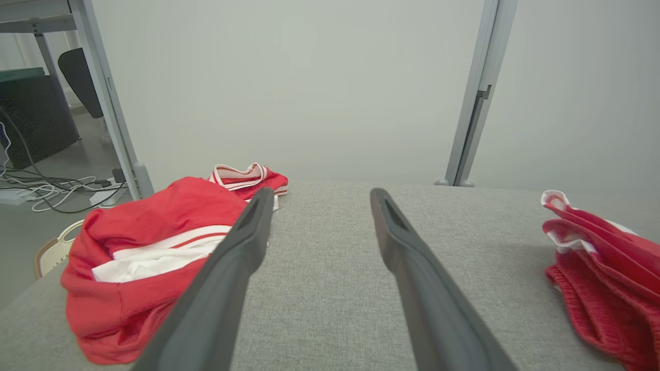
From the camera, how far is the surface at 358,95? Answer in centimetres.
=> Approximately 63.8 centimetres.
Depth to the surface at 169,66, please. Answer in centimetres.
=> 65.3 centimetres, roughly.
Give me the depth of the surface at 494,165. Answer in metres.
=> It's about 0.683 metres away.
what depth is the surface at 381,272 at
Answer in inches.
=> Maybe 9.7 inches.
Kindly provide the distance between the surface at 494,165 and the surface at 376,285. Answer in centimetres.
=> Around 62.0 centimetres.
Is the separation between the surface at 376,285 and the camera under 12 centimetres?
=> No.
